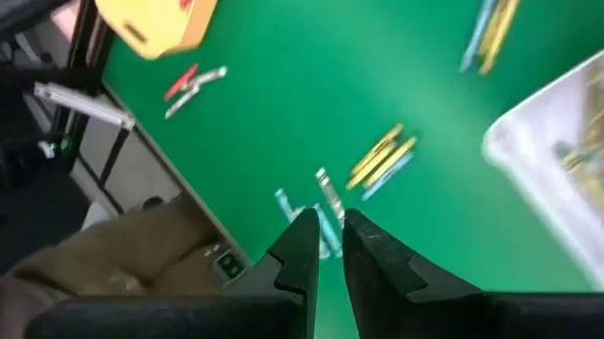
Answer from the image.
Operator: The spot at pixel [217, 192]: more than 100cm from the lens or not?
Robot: no
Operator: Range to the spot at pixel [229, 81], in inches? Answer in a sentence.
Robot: Seen from the camera, the spot at pixel [229, 81] lies at a depth of 18.6in.
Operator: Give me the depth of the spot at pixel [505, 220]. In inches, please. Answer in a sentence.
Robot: The distance from the camera to the spot at pixel [505, 220] is 13.3in.
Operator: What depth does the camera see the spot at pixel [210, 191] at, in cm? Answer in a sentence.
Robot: The camera sees the spot at pixel [210, 191] at a depth of 55.6cm.
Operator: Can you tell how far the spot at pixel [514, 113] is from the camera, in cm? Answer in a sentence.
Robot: Relative to the camera, the spot at pixel [514, 113] sits at a depth of 26.0cm.
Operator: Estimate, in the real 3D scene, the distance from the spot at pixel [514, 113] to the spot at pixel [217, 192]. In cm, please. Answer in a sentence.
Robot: The distance separating the spot at pixel [514, 113] and the spot at pixel [217, 192] is roughly 43.0cm.
